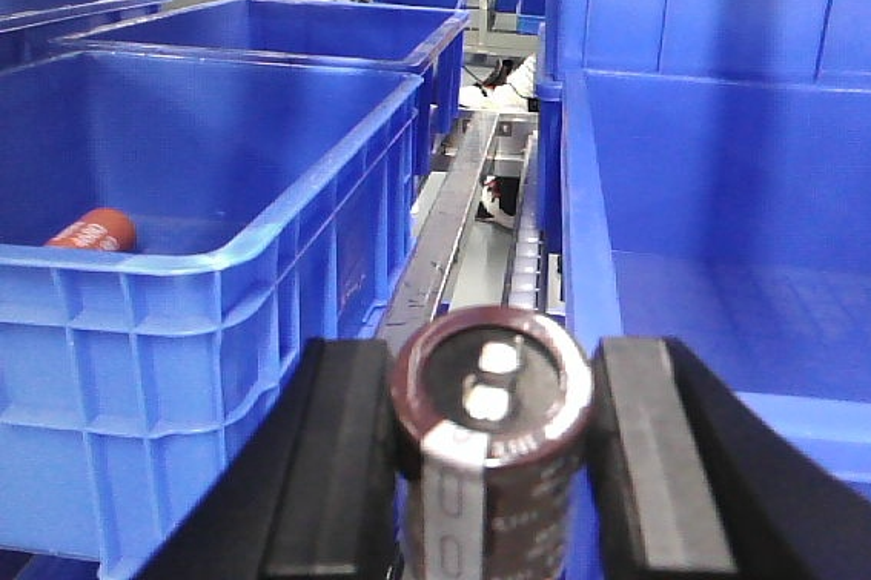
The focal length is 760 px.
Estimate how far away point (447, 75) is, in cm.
91.9
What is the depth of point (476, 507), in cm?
9.1
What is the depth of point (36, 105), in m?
0.63
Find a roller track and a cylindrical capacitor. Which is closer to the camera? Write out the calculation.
Roller track: pixel (527, 246), depth ~ 68.0 cm
Cylindrical capacitor: pixel (489, 413), depth ~ 9.5 cm
Comparison: 9.5 < 68.0
Answer: cylindrical capacitor
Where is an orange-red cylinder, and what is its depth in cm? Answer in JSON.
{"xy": [92, 232], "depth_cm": 61.2}
